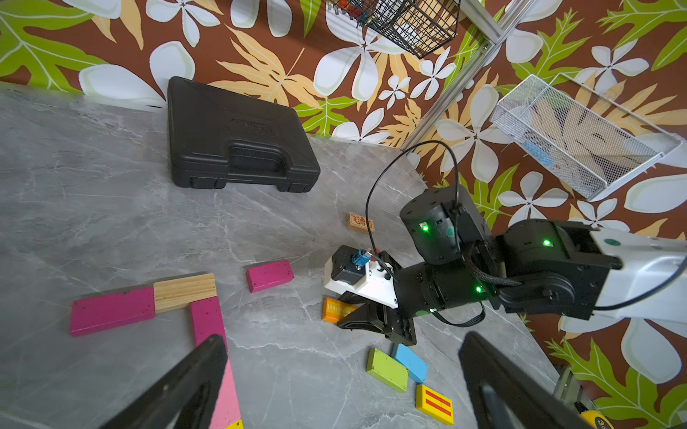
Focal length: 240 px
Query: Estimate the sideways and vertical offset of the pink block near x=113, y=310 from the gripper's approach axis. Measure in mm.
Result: It's 223mm left and 98mm down in the gripper's frame.
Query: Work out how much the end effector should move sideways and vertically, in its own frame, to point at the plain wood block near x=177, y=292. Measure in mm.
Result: Move the gripper 184mm left and 110mm down.
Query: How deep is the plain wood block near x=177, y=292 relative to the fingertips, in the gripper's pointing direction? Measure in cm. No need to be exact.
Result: That'd be 14cm.
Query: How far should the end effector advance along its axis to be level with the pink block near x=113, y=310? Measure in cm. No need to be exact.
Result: 11cm more.
